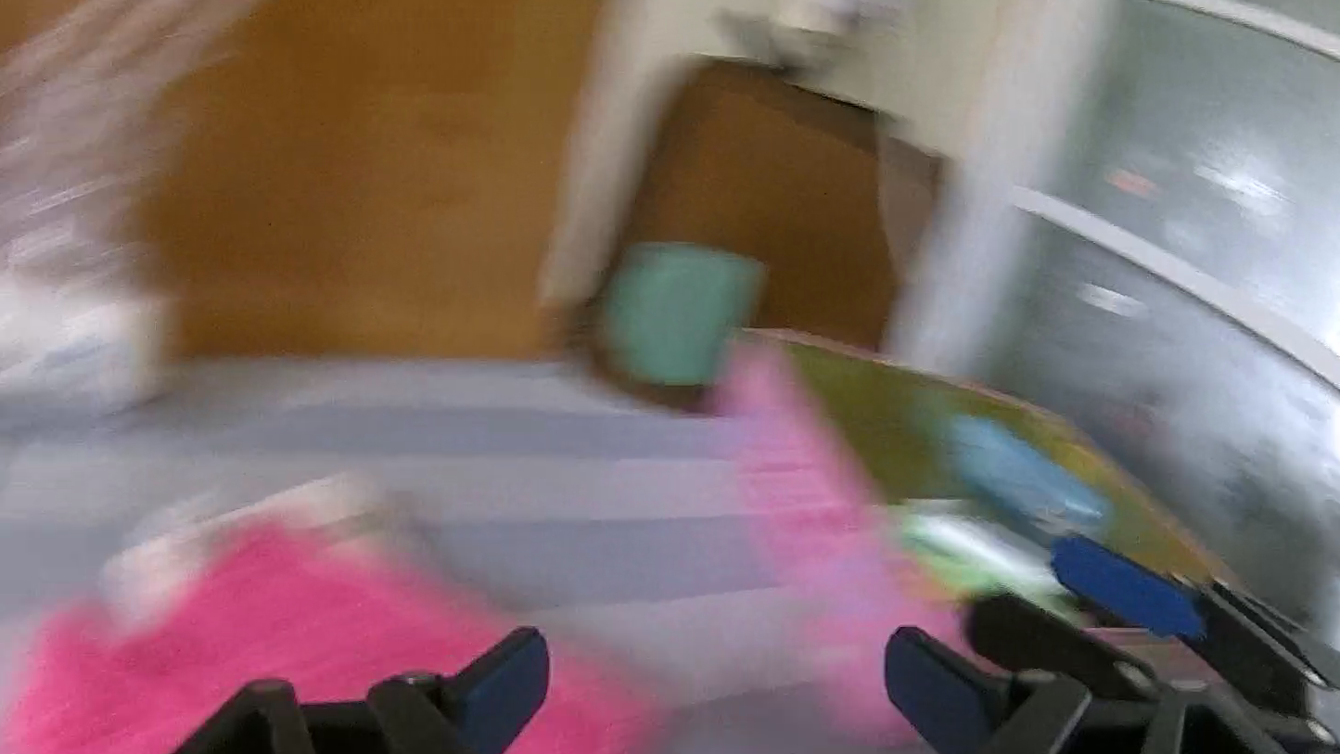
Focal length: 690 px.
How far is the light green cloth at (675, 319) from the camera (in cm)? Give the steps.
Real span ~ 12.7 cm
Edges: (659, 385), (695, 244)
Span in pixels = sqrt((695 - 659)**2 + (385 - 244)**2) = 146 px
Depth = focal length * real span / span in pixels = 690 * 12.7 / 146 = 60.0 cm
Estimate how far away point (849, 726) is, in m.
0.288
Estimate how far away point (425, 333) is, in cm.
52.5
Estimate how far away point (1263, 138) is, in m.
0.405
